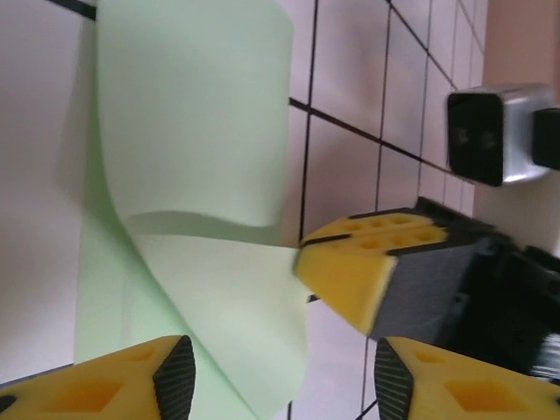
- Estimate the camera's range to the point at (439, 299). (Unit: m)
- ~0.159 m
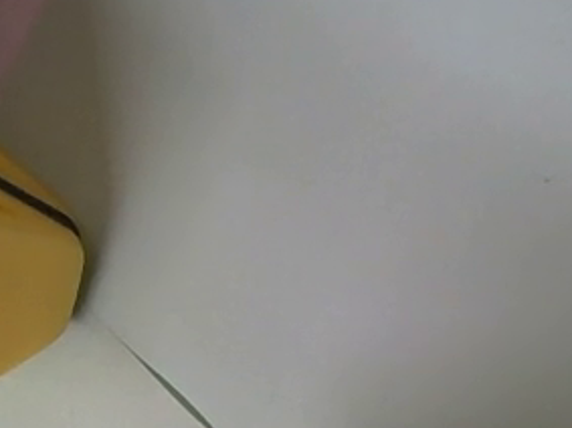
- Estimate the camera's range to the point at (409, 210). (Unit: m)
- ~0.094 m
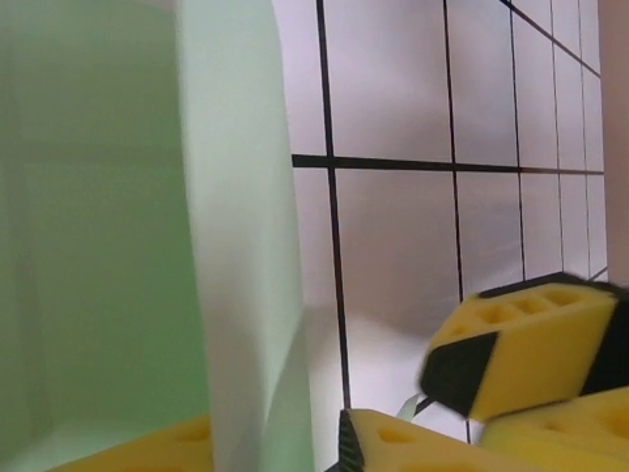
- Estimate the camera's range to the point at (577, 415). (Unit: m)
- ~0.116 m
